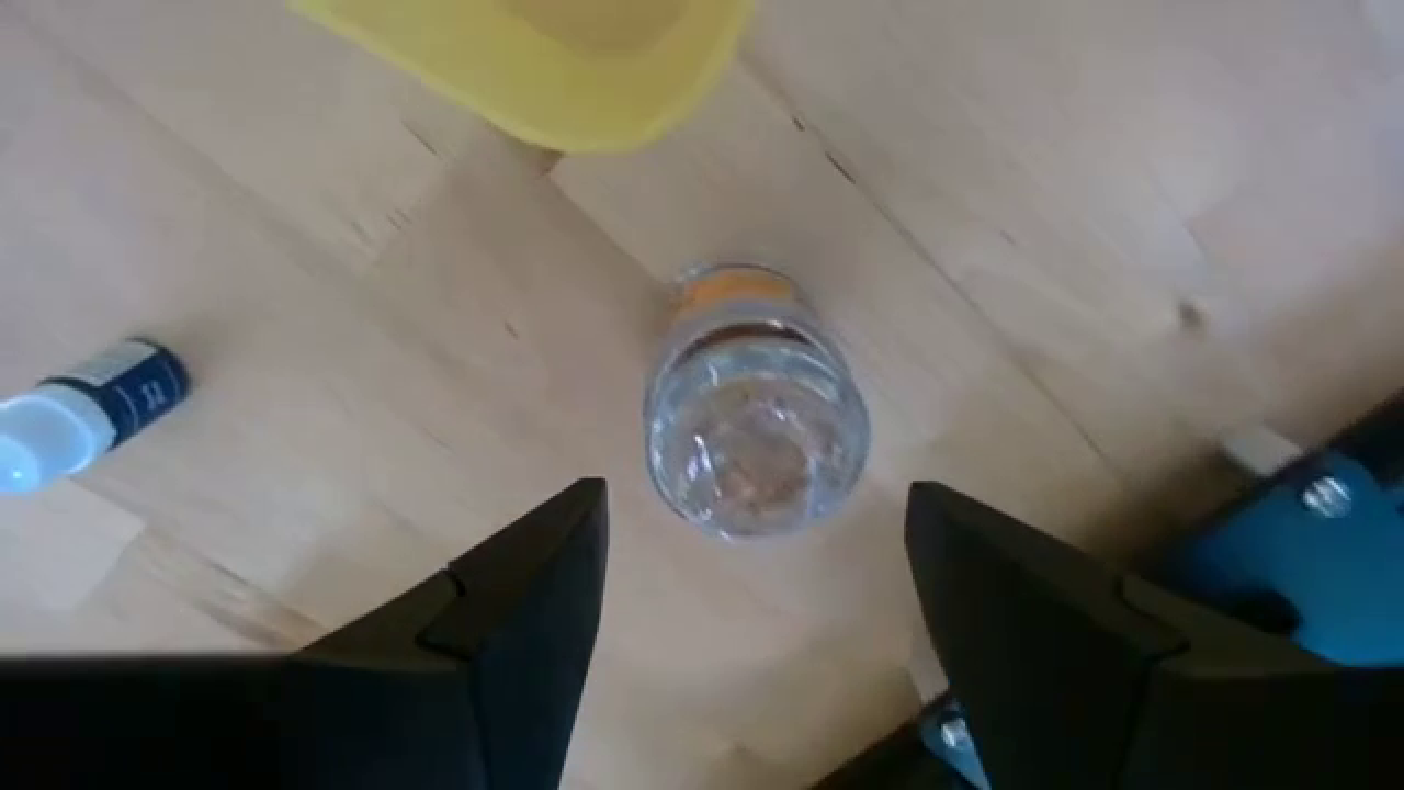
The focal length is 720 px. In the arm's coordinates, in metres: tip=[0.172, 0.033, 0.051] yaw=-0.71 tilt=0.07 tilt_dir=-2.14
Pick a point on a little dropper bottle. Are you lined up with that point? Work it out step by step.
Little dropper bottle: at (80, 418)
Spot straight below the gripper: (763, 481)
Gap right in the image ≈ -0.134 m
Gap up in the image ≈ -0.001 m
Image right, in the arm's axes = (cos(yaw), sin(yaw)) = (cos(-0.71), sin(-0.71)) = (0.758, -0.652)
Image up, in the arm's axes = (-sin(yaw), cos(yaw)) = (0.652, 0.758)
Move = gap right × image right + gap up × image up = -0.134 × (0.758, -0.652) + (-0.001) × (0.652, 0.758) = (-0.102, 0.087) m
New position = tip + move = (0.172, 0.033) + (-0.102, 0.087) = (0.070, 0.120) m
Distance to move = √((-0.102)² + 0.087²) = 0.134 m
Lined up (within 0.02 m)? 0.134 ≥ 0.02, so no
